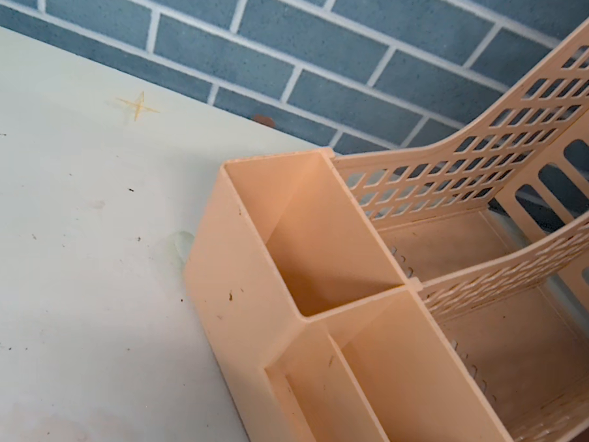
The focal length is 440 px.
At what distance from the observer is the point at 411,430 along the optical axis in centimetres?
21.9

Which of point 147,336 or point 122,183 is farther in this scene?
point 122,183

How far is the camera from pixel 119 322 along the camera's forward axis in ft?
0.772

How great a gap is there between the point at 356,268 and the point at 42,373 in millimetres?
170

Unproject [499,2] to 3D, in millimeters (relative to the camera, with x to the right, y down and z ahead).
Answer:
(149, -152, 386)

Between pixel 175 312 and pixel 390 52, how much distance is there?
0.279m

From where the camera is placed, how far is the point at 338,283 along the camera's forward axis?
0.246m

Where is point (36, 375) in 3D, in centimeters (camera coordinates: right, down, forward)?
(-13.0, 7.3, 19.7)

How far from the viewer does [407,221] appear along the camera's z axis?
406mm

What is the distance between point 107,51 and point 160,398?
0.301m

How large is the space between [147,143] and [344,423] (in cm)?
23.6

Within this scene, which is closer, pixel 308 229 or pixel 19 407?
pixel 19 407

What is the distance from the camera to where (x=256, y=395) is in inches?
8.49

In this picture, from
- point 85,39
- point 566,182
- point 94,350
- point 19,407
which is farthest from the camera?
point 566,182

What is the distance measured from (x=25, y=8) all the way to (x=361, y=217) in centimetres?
33.9

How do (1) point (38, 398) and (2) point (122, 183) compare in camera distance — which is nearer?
(1) point (38, 398)

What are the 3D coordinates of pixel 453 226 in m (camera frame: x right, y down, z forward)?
(0.140, 0.007, 0.440)

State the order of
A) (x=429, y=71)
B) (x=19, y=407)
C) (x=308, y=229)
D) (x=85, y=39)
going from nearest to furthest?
(x=19, y=407) → (x=308, y=229) → (x=85, y=39) → (x=429, y=71)

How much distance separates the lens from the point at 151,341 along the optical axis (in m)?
0.238

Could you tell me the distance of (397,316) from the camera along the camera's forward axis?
21.9 cm

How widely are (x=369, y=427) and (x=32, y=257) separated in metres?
0.200

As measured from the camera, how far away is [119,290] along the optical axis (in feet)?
0.811

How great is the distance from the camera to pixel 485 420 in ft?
0.619
